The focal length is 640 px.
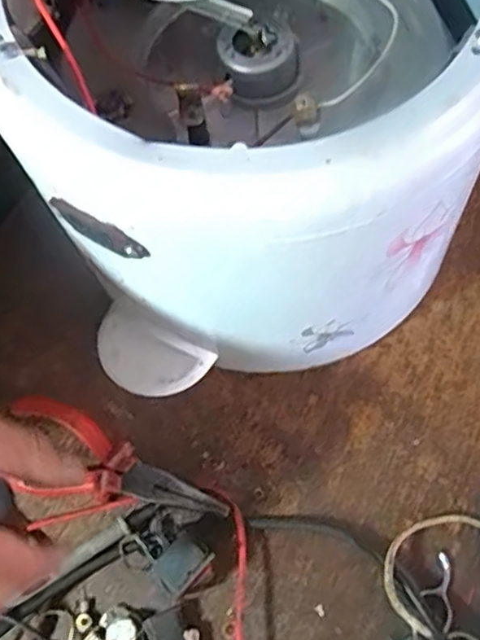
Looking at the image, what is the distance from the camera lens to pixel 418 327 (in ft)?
1.37

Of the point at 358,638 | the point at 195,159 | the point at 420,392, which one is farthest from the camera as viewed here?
the point at 420,392

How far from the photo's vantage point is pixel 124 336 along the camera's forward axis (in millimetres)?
396

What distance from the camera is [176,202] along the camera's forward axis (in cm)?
25.1

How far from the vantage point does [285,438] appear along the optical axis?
400mm

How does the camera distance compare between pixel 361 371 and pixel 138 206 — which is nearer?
pixel 138 206

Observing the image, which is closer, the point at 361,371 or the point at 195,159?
the point at 195,159

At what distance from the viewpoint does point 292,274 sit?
28.5 centimetres

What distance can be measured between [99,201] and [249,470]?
197mm

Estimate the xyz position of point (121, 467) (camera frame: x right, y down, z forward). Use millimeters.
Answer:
(-68, 86, 387)

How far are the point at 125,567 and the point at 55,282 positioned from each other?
19.1 cm

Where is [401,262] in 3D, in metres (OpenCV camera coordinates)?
(0.082, -0.029, 0.317)

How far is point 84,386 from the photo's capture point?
42.8 cm

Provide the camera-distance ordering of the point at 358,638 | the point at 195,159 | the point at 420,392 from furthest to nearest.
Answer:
the point at 420,392 → the point at 358,638 → the point at 195,159

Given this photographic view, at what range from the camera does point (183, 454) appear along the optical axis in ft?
1.32

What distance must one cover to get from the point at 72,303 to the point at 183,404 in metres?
0.10

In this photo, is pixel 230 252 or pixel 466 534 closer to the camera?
pixel 230 252

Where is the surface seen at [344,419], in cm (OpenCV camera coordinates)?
(6.6, 6.3, 40.1)

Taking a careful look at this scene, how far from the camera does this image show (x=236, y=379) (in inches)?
16.42

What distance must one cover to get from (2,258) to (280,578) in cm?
27.6

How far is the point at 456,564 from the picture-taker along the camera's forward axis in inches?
14.15

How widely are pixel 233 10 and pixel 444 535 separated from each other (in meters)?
0.31

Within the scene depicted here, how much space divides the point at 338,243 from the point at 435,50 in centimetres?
13.7
